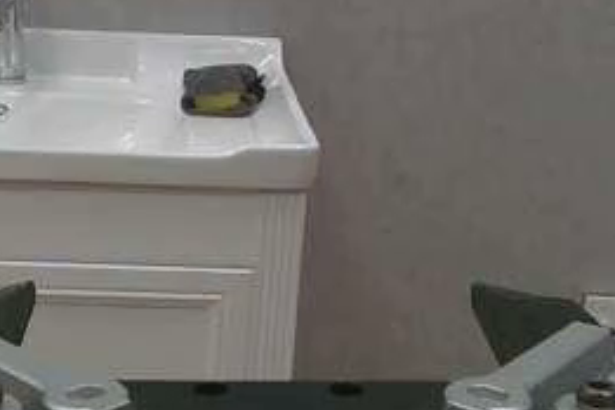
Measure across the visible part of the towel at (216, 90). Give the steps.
Real size ≈ 11.2 cm
Endpoints: (182, 90), (265, 90)
Apparent size = 265 − 182 = 83 px
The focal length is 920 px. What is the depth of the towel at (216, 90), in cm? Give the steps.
Depth = focal length × real size / apparent size = 920 × 11.2 / 83 = 124.1 cm
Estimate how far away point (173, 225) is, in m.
1.005
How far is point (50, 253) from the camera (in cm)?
100.9
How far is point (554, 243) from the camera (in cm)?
152.4
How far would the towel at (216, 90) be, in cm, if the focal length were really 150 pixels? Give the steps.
Depth = focal length × real size / apparent size = 150 × 11.2 / 83 = 20.2 cm
